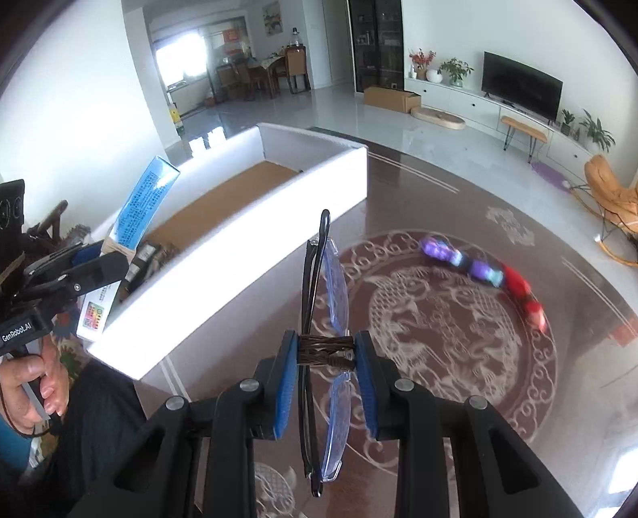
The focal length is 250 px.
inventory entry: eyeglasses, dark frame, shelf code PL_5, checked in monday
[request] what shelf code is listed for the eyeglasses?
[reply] PL_5
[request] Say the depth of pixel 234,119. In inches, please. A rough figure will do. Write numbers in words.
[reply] One hundred seventeen inches
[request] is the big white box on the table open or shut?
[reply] the white box is open at the top.
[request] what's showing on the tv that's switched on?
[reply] nothing, the tv screen is dark
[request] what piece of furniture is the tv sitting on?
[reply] a long white cabinet
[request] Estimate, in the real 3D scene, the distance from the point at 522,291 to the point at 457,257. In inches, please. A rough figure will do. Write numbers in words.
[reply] Four inches
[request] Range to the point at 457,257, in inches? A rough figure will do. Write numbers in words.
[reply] Twelve inches
